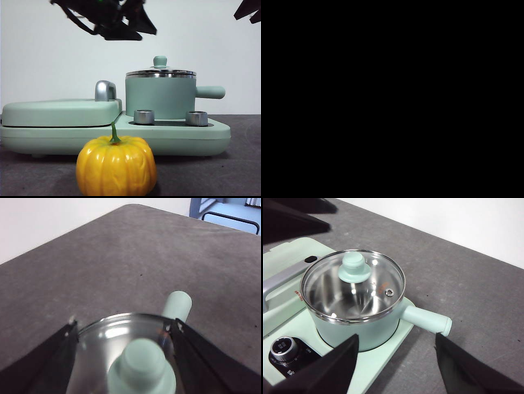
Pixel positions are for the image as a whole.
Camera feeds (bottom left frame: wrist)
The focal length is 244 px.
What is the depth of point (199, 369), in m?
0.09
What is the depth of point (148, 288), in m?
0.51
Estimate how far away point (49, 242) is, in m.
0.67
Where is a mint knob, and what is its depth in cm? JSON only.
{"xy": [141, 373], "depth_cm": 16.0}
